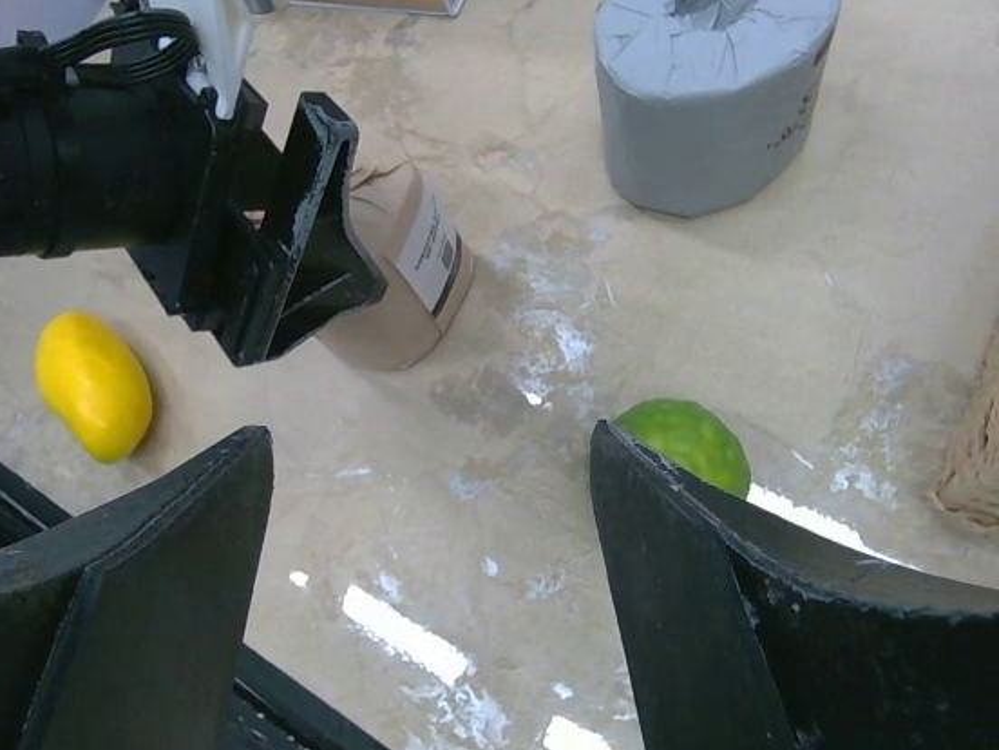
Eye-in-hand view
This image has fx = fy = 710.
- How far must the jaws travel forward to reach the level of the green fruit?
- 0.096m
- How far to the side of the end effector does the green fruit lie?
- Right by 0.108m
